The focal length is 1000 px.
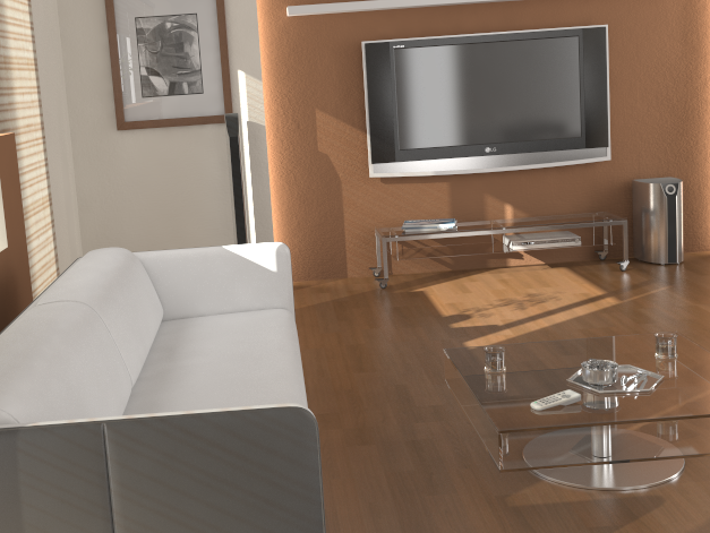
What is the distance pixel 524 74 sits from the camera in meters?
6.54

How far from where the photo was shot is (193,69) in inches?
243

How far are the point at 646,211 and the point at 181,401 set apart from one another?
430 centimetres

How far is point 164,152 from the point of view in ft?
20.6

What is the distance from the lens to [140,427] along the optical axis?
2.15 metres

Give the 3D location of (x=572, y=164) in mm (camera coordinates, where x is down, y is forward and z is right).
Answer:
(-682, 6775, 1445)

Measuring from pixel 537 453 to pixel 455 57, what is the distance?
12.7 feet

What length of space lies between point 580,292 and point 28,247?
10.3 ft

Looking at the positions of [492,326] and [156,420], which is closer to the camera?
[156,420]

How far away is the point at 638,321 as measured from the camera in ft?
17.3

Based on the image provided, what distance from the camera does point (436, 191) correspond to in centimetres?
673

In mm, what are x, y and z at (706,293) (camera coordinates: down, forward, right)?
(149, 5778, 1965)

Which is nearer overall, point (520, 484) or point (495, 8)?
point (520, 484)

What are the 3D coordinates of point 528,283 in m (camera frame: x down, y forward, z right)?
(0.10, 6.30, 1.07)

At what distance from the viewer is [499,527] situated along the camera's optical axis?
3.04 meters

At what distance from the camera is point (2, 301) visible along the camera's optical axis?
406 cm

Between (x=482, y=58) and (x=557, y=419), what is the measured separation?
12.8 ft

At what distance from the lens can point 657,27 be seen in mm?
6659

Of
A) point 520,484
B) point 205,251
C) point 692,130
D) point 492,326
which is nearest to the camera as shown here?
point 520,484

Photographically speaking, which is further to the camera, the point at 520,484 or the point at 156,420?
the point at 520,484

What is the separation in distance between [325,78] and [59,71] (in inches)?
66.7

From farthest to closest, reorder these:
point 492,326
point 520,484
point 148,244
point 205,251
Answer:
point 148,244 → point 492,326 → point 205,251 → point 520,484

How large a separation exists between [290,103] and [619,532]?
4.17 metres
